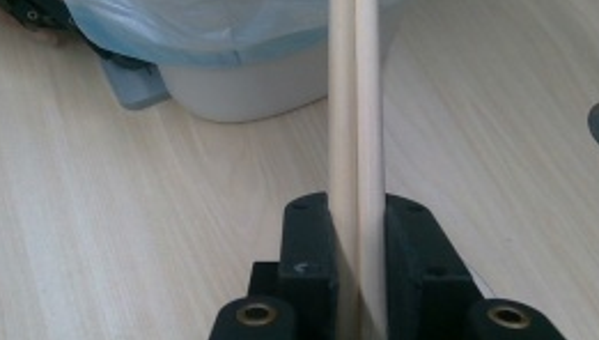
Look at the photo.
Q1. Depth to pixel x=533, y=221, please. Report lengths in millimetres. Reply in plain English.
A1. The z-distance from the camera to pixel x=533, y=221 is 330 millimetres.

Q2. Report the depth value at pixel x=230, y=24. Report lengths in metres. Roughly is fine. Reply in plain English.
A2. The camera sees pixel x=230, y=24 at a depth of 0.23 metres.

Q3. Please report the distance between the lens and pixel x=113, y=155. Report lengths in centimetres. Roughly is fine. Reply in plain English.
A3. The estimated depth of pixel x=113, y=155 from the camera is 33 centimetres.

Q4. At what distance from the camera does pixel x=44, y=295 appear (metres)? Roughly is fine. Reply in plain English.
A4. The range from the camera to pixel x=44, y=295 is 0.29 metres.

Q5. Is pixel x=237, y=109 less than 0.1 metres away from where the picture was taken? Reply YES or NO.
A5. NO

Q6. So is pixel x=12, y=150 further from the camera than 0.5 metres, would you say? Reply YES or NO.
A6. NO

